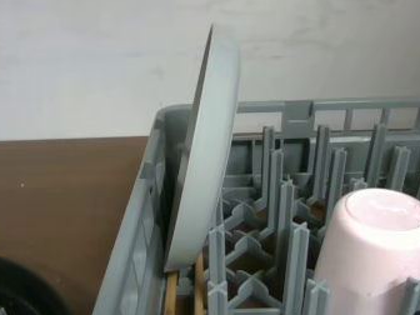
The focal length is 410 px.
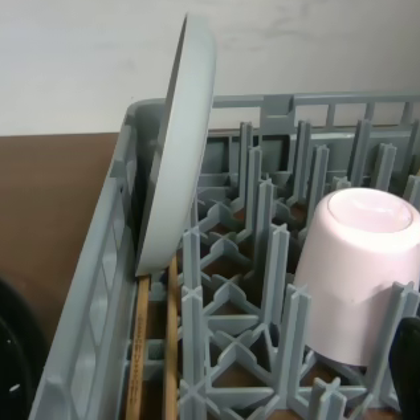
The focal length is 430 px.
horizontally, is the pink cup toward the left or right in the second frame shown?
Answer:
right
